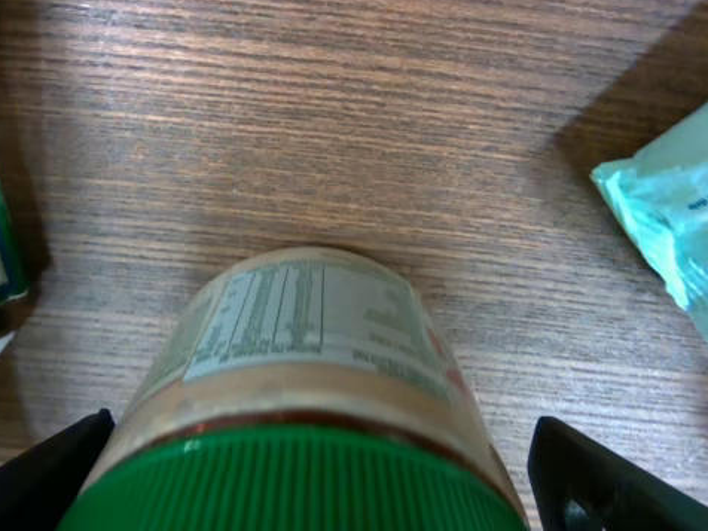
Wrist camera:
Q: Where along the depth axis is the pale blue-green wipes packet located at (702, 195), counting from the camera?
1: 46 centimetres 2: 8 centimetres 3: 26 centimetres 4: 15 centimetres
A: 2: 8 centimetres
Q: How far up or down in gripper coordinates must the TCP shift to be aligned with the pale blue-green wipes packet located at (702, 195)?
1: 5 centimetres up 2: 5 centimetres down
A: 1: 5 centimetres up
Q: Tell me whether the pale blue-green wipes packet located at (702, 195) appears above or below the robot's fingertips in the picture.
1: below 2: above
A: 2: above
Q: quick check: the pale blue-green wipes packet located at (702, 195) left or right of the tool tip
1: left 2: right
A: 2: right
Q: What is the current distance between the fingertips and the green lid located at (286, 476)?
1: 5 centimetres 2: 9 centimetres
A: 1: 5 centimetres
